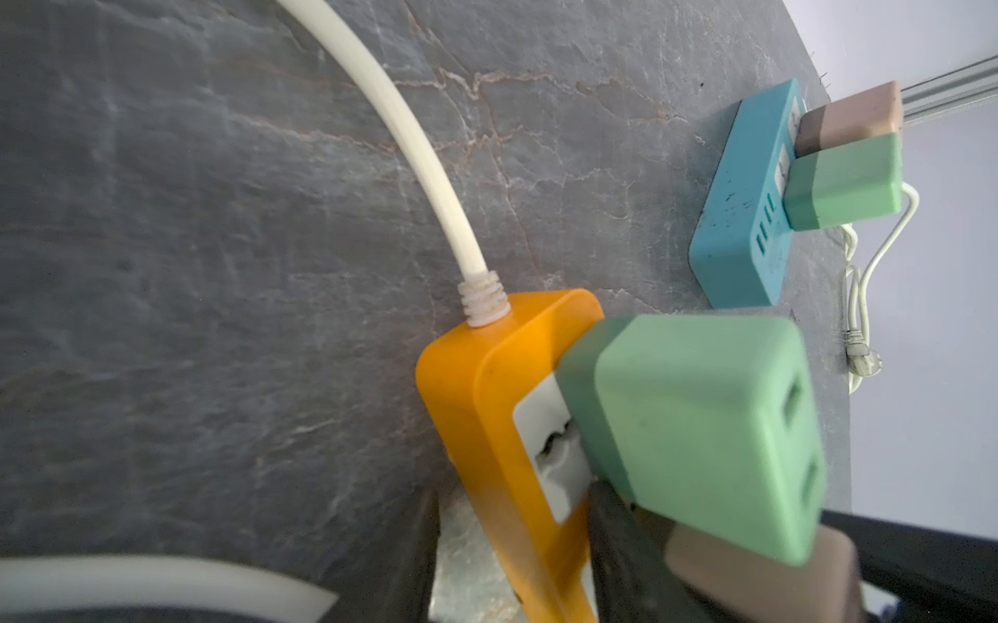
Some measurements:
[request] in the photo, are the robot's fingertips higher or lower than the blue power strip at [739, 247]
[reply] lower
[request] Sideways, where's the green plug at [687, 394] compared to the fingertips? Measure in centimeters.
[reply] right: 3.4 centimeters
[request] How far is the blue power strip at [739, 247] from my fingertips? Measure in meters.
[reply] approx. 0.168 meters
